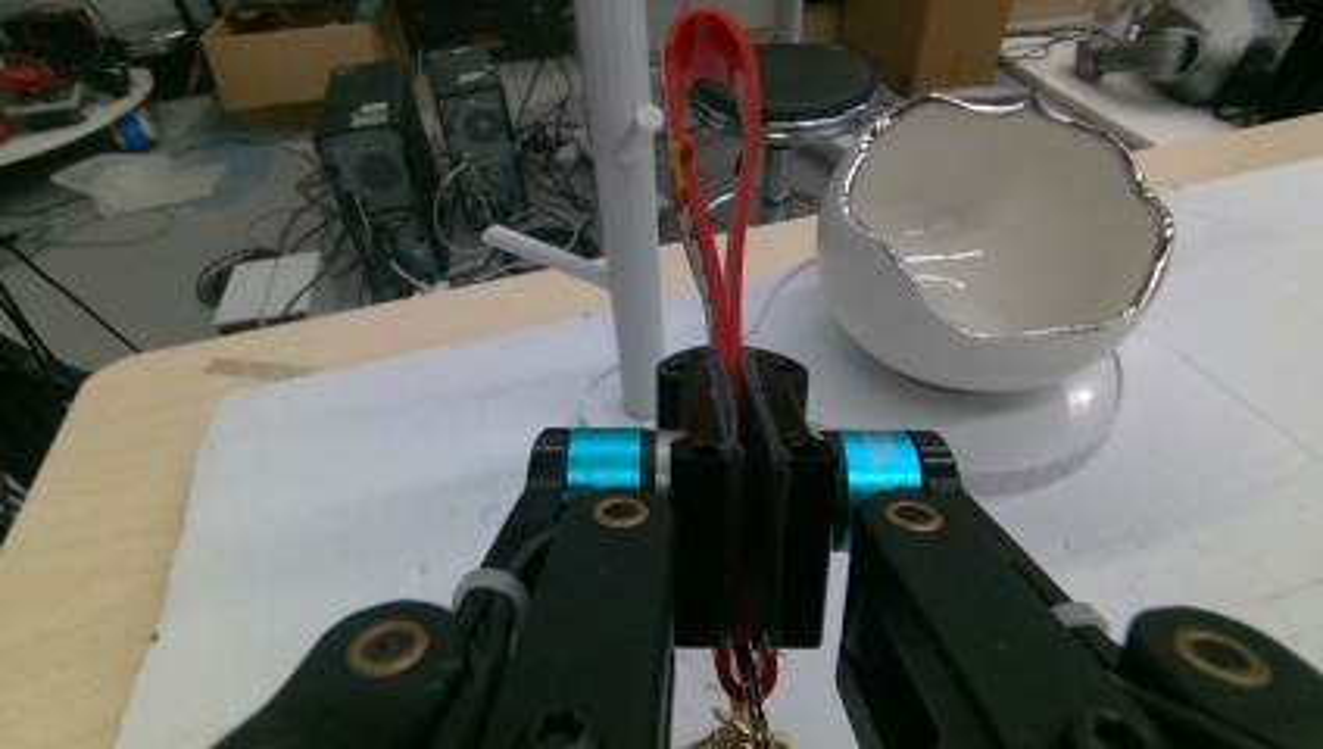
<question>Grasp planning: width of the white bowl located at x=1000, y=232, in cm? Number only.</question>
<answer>12.5</answer>
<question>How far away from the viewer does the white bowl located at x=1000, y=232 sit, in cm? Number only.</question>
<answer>32.8</answer>
